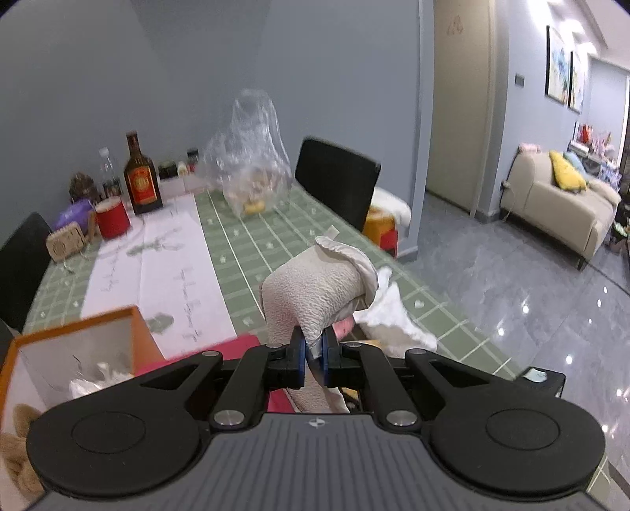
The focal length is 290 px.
[request] Figure out the depth difference between the spot at <191, 122> and the closer spot at <177, 292>
Use cm. Just the number.
[reply] 36.0
[request] depth from camera for the spot at <422, 189>
Use cm. Just the number.
[reply] 149.7
[request] Can you measure the spot at <245, 425> to the spot at <177, 292> in cm? Just the number.
[reply] 46.5
[request] What is the depth value of the spot at <152, 151> in cm? Just the number.
[reply] 80.8
